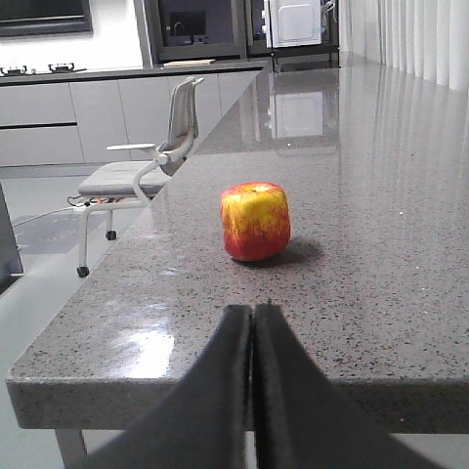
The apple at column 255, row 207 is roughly 5.9cm across.
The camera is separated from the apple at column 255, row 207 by 42.0cm.
